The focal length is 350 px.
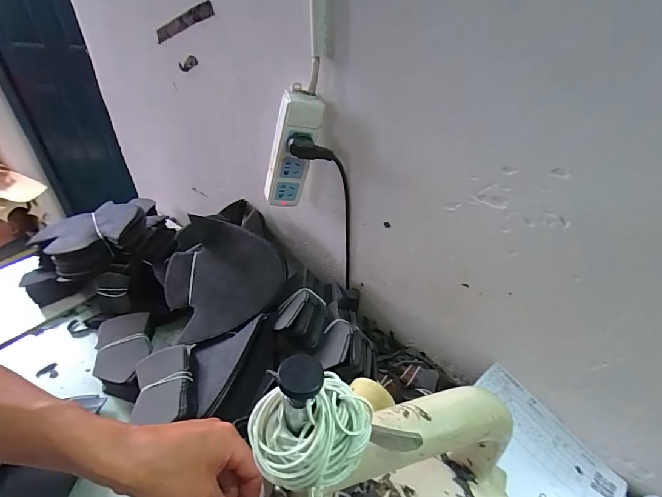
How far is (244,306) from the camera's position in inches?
21.34

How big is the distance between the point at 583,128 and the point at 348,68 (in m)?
0.260

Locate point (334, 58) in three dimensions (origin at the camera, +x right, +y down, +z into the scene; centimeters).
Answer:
(0.5, -23.3, 43.5)

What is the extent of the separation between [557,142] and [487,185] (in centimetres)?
7.7

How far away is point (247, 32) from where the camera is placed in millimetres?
481

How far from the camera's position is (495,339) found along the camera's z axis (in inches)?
19.14

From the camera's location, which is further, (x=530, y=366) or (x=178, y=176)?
(x=178, y=176)

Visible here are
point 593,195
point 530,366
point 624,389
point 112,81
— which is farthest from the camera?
point 112,81

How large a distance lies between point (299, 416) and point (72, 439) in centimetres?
18.0

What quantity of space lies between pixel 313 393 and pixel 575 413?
18.09 inches

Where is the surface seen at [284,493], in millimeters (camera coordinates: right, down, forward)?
(-29, 153, 221)

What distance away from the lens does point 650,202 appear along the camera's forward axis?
31.8 centimetres

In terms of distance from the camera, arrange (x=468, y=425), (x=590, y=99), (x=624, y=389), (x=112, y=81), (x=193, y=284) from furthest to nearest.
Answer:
1. (x=112, y=81)
2. (x=193, y=284)
3. (x=624, y=389)
4. (x=590, y=99)
5. (x=468, y=425)

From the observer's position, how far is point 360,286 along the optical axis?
61.0 centimetres

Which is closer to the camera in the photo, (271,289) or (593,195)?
(593,195)

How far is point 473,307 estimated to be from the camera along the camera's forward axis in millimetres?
484

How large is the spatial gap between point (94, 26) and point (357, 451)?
874mm

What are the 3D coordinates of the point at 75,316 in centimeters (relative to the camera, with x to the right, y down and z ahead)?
(-47.2, 12.6, 65.4)

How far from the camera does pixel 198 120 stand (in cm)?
74.9

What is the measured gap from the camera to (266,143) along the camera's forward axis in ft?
2.577

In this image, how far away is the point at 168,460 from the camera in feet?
0.868

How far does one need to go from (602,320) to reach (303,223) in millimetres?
449

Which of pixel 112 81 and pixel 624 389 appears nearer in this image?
pixel 624 389
